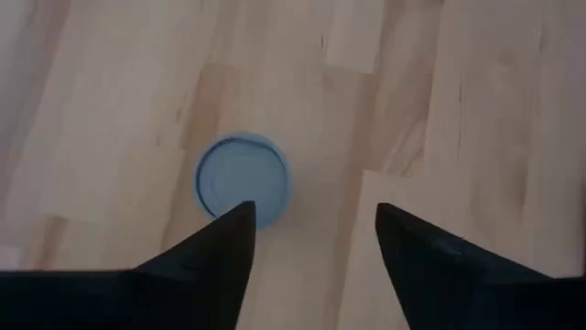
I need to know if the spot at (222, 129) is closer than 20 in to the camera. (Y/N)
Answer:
Y
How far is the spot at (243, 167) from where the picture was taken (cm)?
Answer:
It's about 19.7 cm away.
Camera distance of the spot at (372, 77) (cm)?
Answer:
Maybe 24.3 cm.
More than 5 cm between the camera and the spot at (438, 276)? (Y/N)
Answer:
Y
